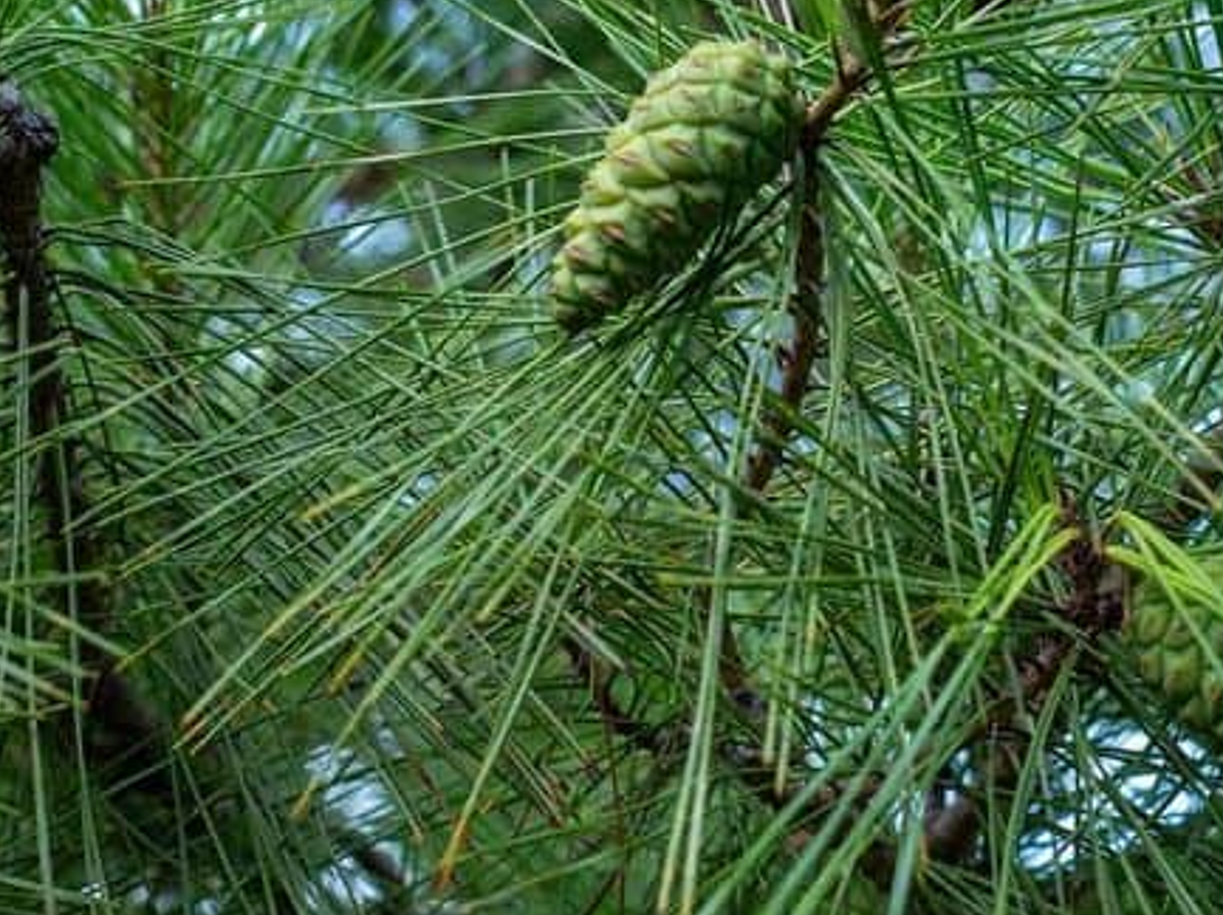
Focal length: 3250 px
**Question:** Figure out the length of the green pine cone seen at column 676, row 176.
**Answer:** about 0.059 m

